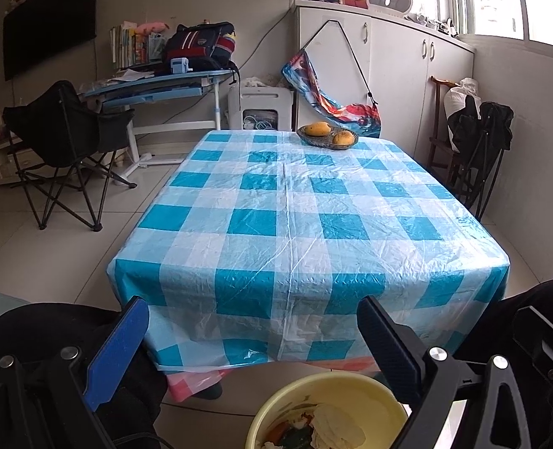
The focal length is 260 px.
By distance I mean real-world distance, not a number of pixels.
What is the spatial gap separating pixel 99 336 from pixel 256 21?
170.5cm

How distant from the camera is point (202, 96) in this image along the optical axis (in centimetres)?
143.8

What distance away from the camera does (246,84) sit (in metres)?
1.272

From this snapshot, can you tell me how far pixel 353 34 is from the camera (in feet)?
3.546

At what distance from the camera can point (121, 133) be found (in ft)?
3.206

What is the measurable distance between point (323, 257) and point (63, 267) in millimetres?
1006

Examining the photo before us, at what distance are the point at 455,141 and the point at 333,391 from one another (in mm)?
1243

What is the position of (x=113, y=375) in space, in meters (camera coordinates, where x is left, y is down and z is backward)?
(0.056, 0.053, -0.066)

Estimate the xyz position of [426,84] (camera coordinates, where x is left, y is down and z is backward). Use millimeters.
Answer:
(-933, -842, -1217)

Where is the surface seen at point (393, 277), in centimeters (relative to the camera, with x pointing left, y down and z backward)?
(-11.5, 5.2, -23.4)

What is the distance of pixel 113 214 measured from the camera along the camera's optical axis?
1.064 meters

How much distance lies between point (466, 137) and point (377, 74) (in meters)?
0.598

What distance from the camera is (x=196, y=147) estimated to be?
0.514 m

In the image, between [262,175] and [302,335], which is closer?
[302,335]

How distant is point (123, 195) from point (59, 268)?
0.572 metres

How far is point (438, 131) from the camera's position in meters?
1.331

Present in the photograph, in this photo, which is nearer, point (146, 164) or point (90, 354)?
point (90, 354)

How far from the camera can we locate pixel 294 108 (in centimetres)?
136.0

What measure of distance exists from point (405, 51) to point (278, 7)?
78.8cm

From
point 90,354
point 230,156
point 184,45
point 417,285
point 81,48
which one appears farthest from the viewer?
point 81,48

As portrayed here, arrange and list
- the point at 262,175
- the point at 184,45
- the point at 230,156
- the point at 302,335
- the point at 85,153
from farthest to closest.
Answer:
the point at 184,45 > the point at 85,153 > the point at 230,156 > the point at 262,175 > the point at 302,335

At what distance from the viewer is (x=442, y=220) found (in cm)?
32.4

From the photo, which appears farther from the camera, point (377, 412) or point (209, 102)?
point (209, 102)
